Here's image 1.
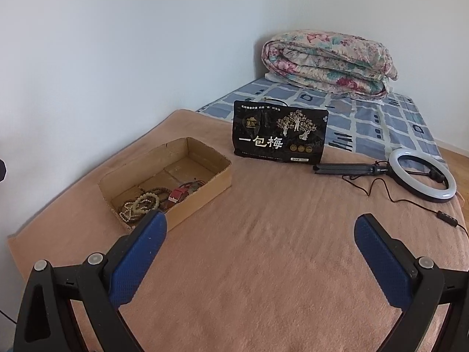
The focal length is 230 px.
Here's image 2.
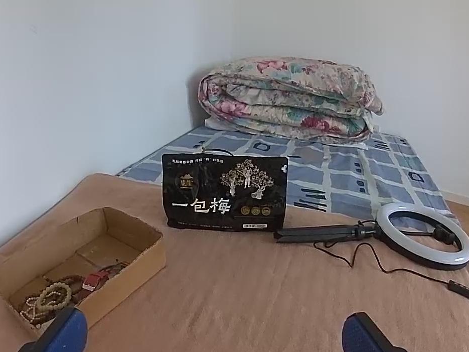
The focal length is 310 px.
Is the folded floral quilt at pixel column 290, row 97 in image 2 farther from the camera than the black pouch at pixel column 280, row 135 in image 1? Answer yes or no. Yes
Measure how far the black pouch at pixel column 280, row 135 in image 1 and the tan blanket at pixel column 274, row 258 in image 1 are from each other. Approx. 30.8 cm
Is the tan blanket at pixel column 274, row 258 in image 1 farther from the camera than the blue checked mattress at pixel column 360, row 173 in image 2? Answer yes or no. No
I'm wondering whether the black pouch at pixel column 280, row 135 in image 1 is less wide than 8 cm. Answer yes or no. No
